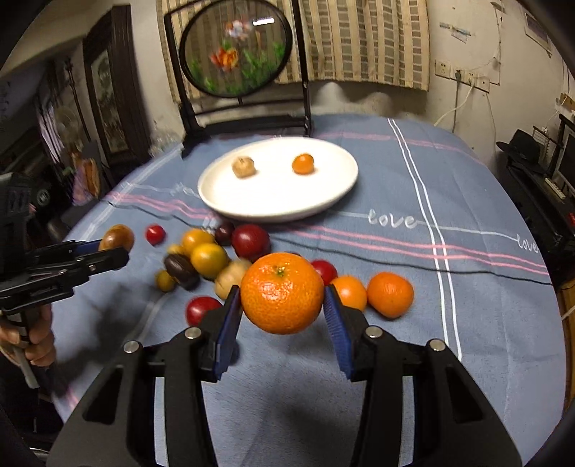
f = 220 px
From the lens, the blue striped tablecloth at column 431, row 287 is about 0.187m away.
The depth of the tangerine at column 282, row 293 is 0.102m.
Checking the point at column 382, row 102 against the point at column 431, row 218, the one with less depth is the point at column 431, row 218.
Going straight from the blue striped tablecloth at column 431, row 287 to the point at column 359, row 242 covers 0.100m.
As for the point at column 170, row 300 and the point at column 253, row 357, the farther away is the point at column 170, row 300.
